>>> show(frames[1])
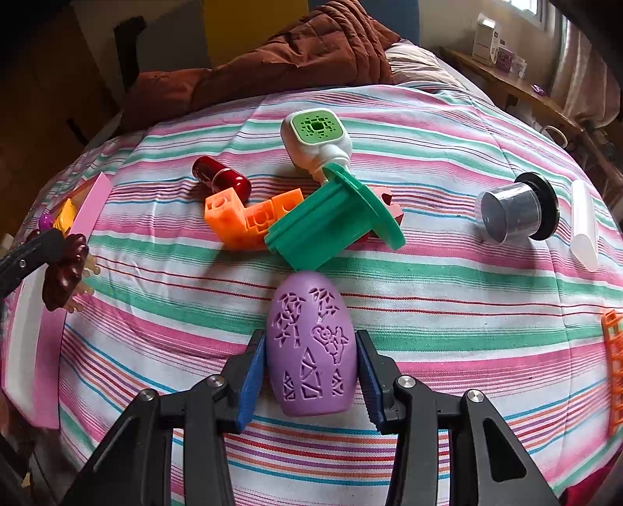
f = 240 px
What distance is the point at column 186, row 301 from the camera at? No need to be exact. The point at column 186, row 301 sits about 144 millimeters away.
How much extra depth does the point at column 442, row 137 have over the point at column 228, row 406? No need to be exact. 142 millimeters behind.
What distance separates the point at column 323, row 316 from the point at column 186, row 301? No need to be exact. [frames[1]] Estimated: 96 millimeters.
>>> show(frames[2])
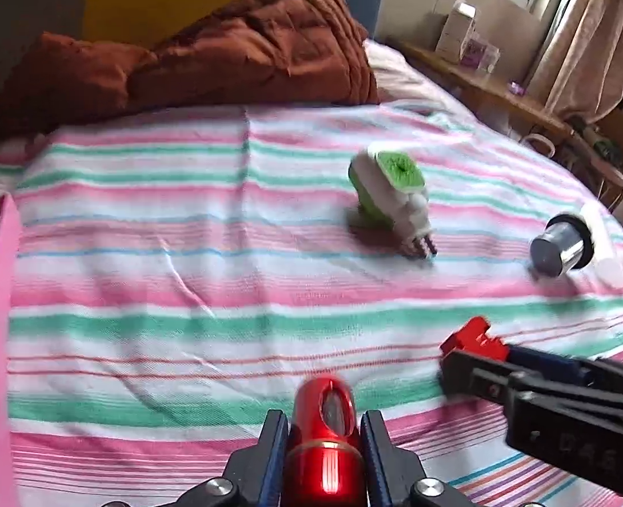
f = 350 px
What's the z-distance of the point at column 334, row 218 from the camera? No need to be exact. It's 250 millimeters away.
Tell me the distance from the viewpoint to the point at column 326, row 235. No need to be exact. Estimated at 234 millimeters.
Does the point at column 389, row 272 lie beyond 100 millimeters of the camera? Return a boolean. true
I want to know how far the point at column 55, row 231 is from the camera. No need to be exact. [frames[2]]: About 186 millimeters from the camera.
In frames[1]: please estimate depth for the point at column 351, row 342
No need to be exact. Maybe 103 millimeters.
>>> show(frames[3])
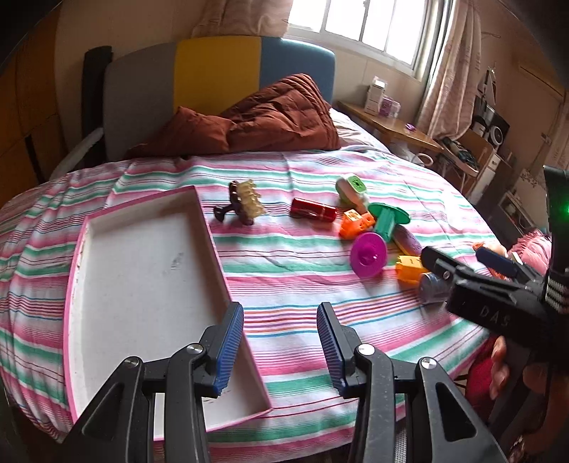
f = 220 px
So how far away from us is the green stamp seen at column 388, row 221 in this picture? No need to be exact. 301 millimeters from the camera.
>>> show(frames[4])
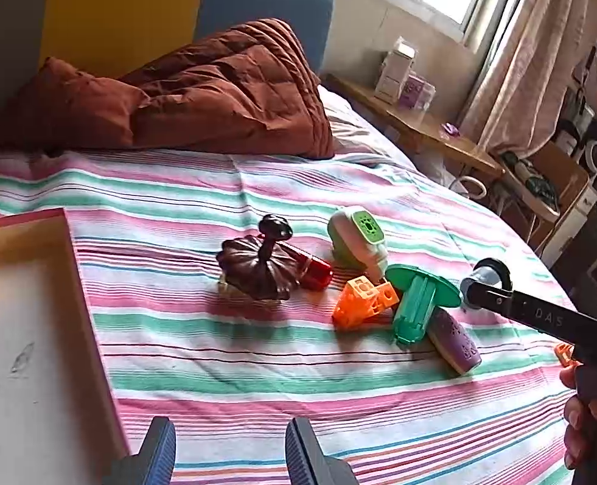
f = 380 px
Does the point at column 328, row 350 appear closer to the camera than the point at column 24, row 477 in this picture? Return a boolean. false
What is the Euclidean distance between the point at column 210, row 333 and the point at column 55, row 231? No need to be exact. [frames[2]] I get 134 millimeters.
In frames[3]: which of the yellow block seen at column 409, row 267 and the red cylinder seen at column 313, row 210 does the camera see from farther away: The red cylinder is further.
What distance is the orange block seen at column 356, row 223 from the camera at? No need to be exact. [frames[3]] Close to 293 millimeters.
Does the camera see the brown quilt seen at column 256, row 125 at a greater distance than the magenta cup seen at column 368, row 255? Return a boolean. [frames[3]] true
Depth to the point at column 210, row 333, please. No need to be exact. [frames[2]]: Looks like 161 millimeters.
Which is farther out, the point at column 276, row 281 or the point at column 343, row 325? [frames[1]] The point at column 276, row 281, I'd say.
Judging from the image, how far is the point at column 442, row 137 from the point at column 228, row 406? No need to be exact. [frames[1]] About 300 millimeters apart.
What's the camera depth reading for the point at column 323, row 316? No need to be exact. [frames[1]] Close to 105 millimeters.
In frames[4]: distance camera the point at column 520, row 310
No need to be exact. Close to 216 millimeters.
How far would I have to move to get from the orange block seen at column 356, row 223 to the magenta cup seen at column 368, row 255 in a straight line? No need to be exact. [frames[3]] It comes to 52 millimeters.
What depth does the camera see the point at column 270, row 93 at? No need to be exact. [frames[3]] It's about 568 millimeters away.
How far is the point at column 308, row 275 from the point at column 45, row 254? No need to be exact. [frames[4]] I'd say 209 millimeters.
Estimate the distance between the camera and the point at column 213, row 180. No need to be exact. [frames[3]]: It's roughly 354 millimeters from the lens.
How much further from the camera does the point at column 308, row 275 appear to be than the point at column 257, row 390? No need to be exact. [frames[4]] Something like 97 millimeters.
